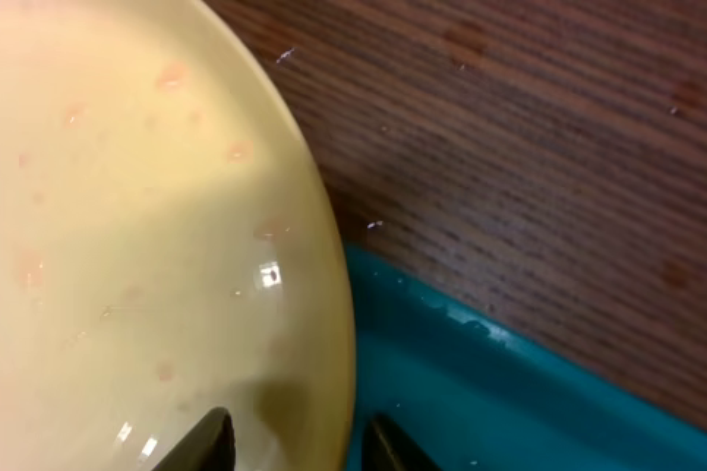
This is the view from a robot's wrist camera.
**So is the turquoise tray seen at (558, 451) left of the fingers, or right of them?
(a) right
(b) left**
a

